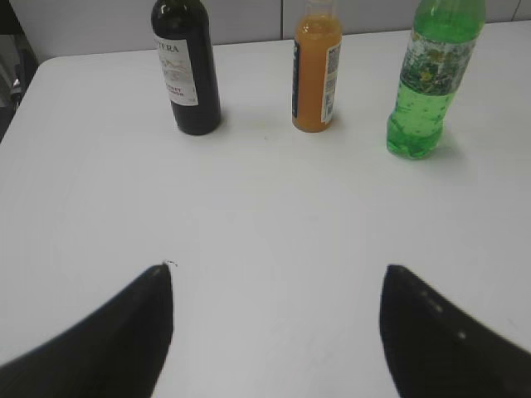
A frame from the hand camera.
<question>What up/down adjustment of the end effector, in its own frame, centers it on the bottle seen at (449, 25)? No need to be exact. Say it as you would aloud.</question>
<answer>Up eight centimetres.</answer>
<question>Is the bottle seen at (449, 25) on the gripper's right or left side?</question>
<answer>Right.</answer>
<question>Along the direction of approach, how far does the bottle seen at (449, 25) lie ahead of the tips? No need to be exact. Say it as you would aloud.</question>
<answer>Twenty-seven centimetres.</answer>
